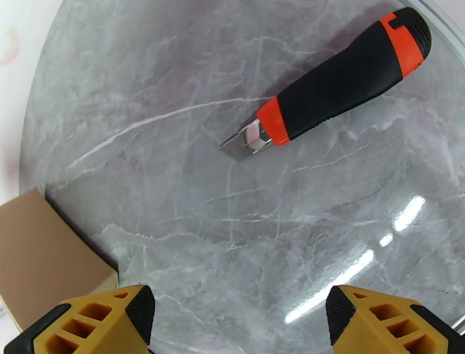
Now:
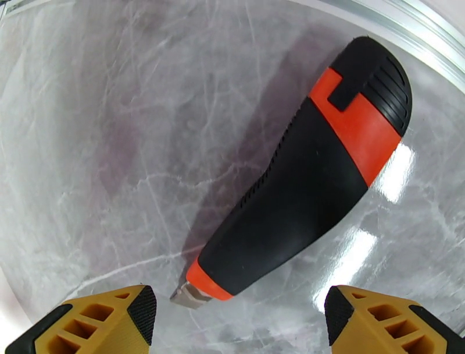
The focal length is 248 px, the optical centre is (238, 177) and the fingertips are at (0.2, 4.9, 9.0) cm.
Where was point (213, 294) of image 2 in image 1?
[272, 133]
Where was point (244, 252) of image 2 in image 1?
[319, 91]
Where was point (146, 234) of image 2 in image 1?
[236, 77]
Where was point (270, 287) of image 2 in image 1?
[313, 155]
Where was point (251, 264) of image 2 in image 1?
[318, 105]
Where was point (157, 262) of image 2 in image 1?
[232, 103]
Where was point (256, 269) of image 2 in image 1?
[322, 111]
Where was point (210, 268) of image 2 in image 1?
[286, 100]
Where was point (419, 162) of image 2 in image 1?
[436, 100]
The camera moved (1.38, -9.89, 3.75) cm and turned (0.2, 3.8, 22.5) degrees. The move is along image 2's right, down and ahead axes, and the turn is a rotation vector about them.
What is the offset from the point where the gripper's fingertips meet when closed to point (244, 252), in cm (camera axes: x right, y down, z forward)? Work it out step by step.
Match in image 1: (319, 91)
Lens distortion: too large to triangulate
Depth ≈ 10.5 cm
Right of the camera = (x - centre x) · depth / focal length = (244 - 238) · 10.5 / 248 = 0.3 cm
Down from the camera = (y - centre y) · depth / focal length = (252 - 177) · 10.5 / 248 = 3.2 cm
From the fingertips = (right, down, depth) - fingertips = (0.3, 3.2, 10.5) - (0.2, 4.9, 9.0) = (0.1, -1.7, 1.5) cm
Would closing now pinch that exact spot? no
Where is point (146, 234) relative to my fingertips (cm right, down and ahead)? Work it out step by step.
Match in image 1: (236, 77)
Lens distortion: too large to triangulate
Depth ≈ 13.5 cm
Right of the camera ≈ -5.4 cm
Down from the camera ≈ 3.4 cm
From the fingertips = (right, down, depth) - fingertips = (-5.4, 3.4, 13.5) - (0.2, 4.9, 9.0) = (-5.6, -1.5, 4.5) cm
Would closing now pinch that exact spot? no
